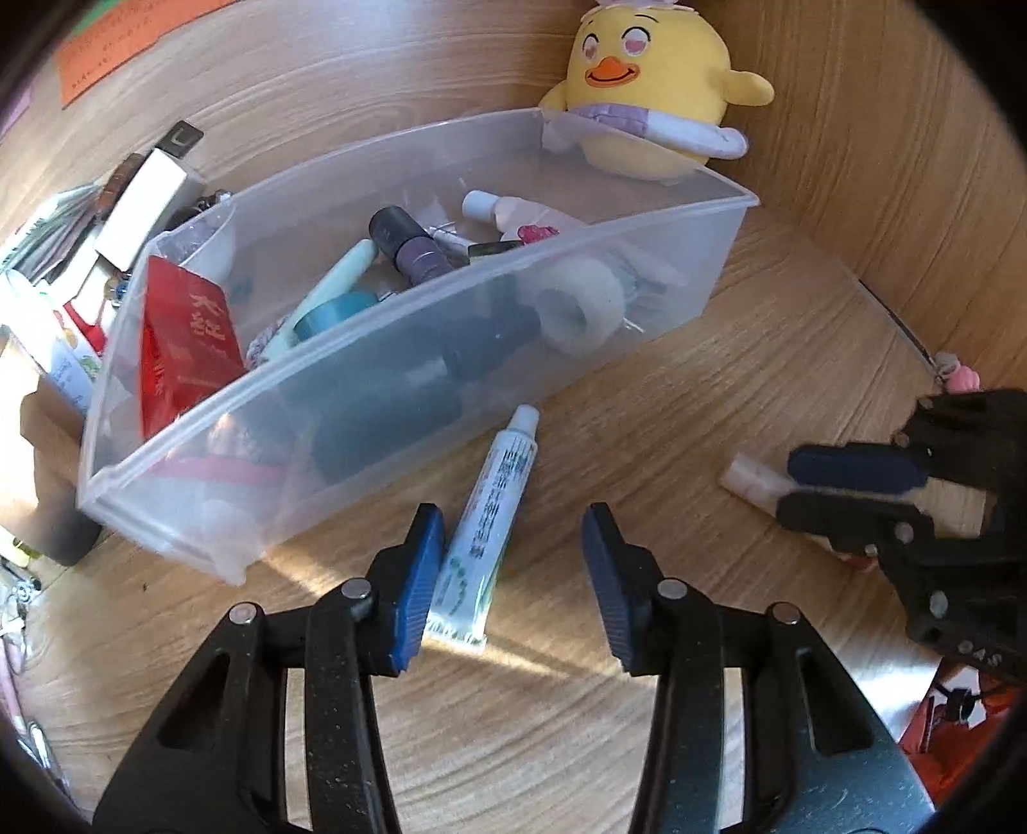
The true width of the white-green tube at x=488, y=514 is 16 mm.
The distance from the camera to the white-green tube at x=488, y=514 is 121 mm.
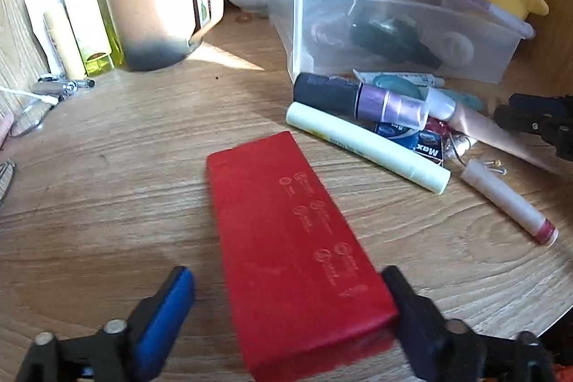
The true width of the flat red box at x=291, y=248 is 51 mm.
The distance from the camera to the white stick at x=368, y=149 is 155 mm.
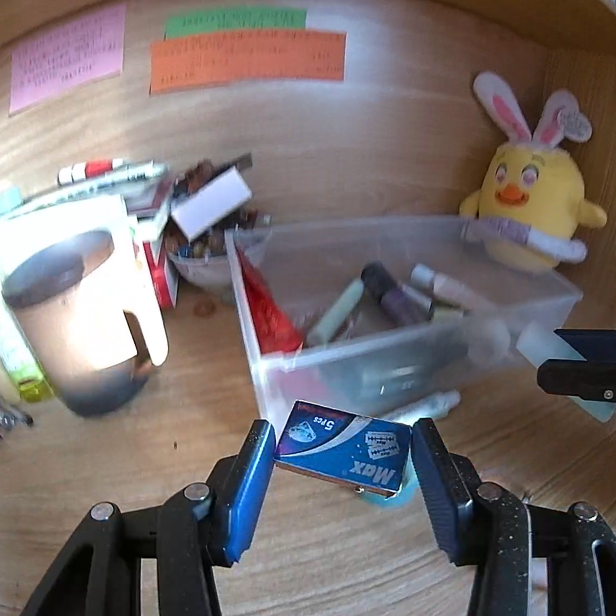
The distance from the camera to the razor-blade box at x=345, y=452 is 117 mm.
